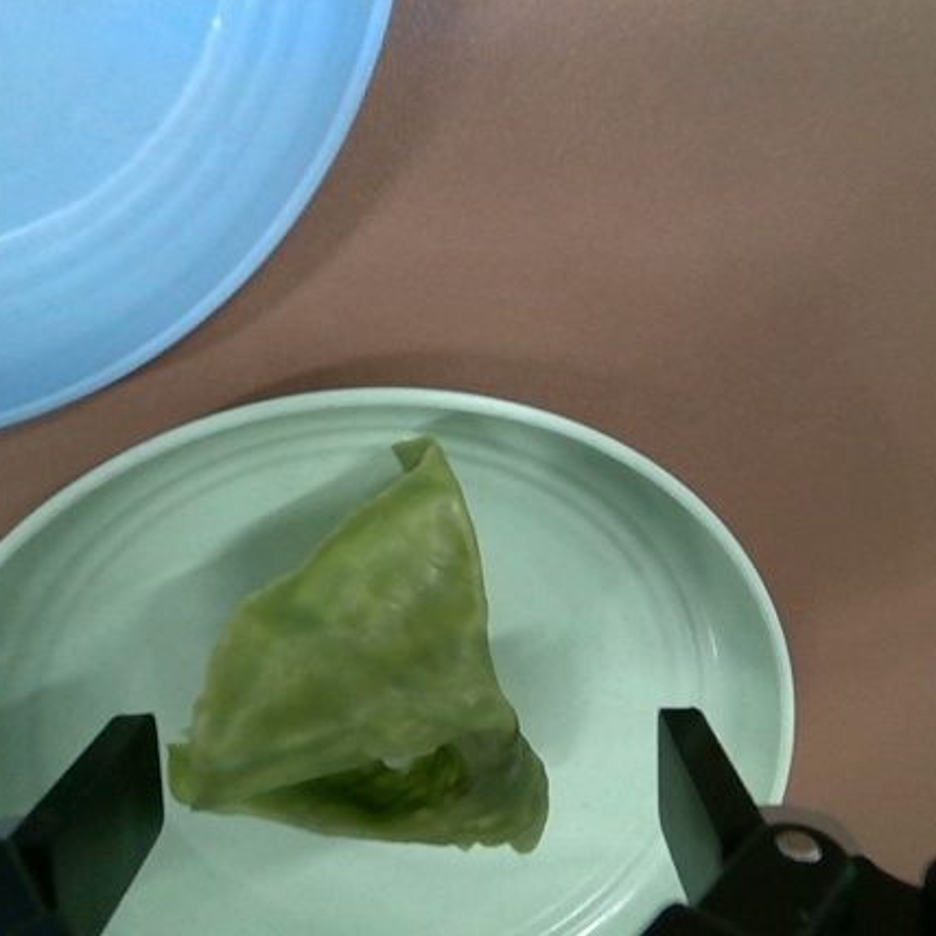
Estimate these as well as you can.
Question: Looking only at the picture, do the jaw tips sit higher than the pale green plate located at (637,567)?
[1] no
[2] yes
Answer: 1

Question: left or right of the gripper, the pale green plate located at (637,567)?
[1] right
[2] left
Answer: 1

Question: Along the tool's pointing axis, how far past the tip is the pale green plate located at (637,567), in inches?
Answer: 1.3 in

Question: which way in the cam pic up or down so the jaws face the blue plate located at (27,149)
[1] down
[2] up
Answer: 2

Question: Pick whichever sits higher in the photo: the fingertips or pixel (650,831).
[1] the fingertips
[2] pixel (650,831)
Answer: 1

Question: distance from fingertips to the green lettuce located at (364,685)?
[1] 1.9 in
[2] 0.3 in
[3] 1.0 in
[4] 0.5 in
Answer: 3

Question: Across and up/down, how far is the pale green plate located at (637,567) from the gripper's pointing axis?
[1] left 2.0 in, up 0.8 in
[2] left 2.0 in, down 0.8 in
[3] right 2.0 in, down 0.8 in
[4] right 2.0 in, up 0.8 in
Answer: 4

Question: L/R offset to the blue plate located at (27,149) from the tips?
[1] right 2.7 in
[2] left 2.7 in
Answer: 2

